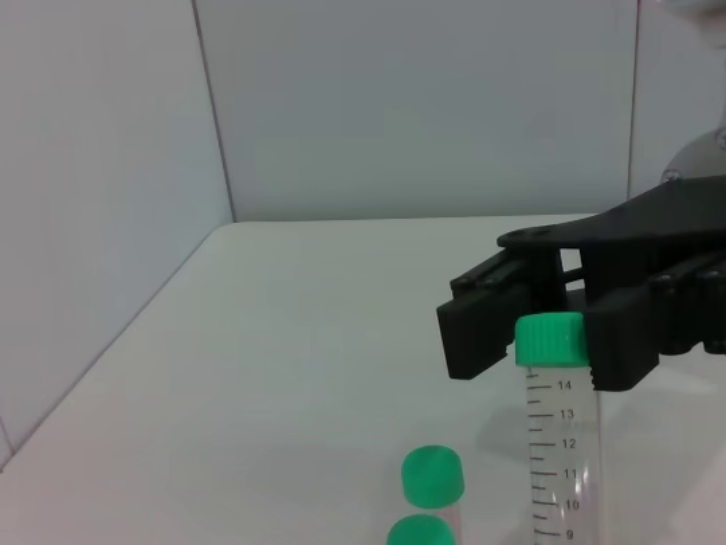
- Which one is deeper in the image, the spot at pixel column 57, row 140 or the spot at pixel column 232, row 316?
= spot at pixel column 232, row 316
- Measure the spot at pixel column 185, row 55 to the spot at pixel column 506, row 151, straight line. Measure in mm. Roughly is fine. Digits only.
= 296
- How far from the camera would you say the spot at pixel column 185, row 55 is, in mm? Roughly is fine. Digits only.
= 719
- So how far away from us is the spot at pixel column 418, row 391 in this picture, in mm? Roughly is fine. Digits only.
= 511
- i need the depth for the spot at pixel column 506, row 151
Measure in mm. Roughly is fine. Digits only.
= 750
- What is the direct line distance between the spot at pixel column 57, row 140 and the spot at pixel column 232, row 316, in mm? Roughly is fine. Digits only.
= 178
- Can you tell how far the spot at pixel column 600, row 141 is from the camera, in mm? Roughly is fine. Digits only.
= 732
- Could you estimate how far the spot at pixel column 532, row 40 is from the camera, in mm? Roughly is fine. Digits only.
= 702
